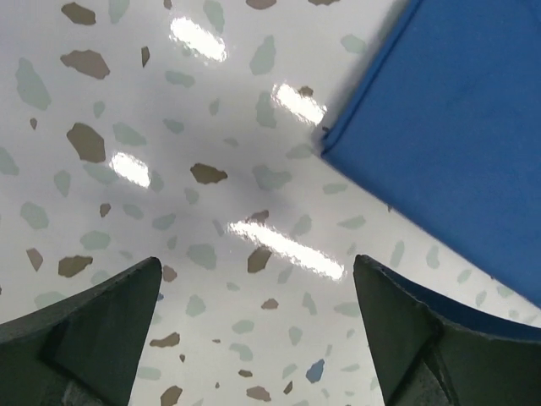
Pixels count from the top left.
How far does the camera sit from the point at (329, 13)?
~16.4 centimeters
Assess if the cloth @ (439, 127) is at a larger distance from the camera than the point at (179, 43). Return a boolean.
true
The point at (194, 321) — depth?
~20.9 centimeters
Determine the distance from the cloth @ (439, 127) to the point at (329, 13).
~8.8 centimeters
Is the point at (190, 98) or the point at (189, 375) the nearer one?
the point at (190, 98)
distance from camera to the point at (373, 224)?
~20.6 centimeters
